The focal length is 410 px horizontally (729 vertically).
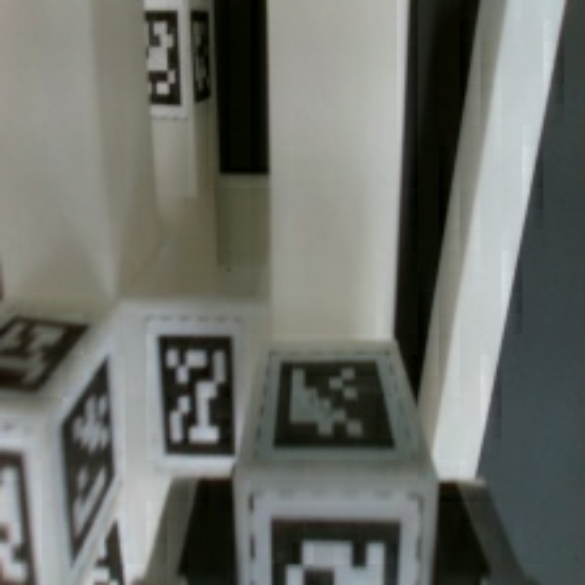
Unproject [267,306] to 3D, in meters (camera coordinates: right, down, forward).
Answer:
(-0.007, 0.003, 0.105)

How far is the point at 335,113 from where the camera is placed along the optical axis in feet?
0.305

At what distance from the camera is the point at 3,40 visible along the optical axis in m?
0.095

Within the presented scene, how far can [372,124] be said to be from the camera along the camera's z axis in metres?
0.093

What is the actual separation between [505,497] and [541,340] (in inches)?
2.04

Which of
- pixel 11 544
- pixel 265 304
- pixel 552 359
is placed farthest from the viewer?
pixel 552 359

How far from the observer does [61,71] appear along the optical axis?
0.096 m

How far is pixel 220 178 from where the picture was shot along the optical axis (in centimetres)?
19.9

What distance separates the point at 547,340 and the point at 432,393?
0.208 feet

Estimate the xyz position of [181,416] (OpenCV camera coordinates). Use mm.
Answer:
(-31, 20, 112)

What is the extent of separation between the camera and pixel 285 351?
3.12 inches

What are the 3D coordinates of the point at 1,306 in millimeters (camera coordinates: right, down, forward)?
(-76, 3, 106)

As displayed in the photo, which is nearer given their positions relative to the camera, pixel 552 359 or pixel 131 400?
pixel 131 400

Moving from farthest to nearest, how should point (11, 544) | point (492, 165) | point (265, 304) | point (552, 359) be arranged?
point (552, 359)
point (492, 165)
point (265, 304)
point (11, 544)

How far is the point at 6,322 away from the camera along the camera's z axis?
10.1cm

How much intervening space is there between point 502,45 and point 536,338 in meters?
0.092

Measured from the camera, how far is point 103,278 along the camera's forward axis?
0.105 m

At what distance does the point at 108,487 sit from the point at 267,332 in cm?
4.7

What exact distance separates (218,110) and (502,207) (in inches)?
4.93

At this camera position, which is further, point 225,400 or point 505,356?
point 505,356

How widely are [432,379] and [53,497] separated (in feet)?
0.504

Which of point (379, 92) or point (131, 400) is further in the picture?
point (131, 400)

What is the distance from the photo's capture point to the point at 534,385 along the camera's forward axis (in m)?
0.207
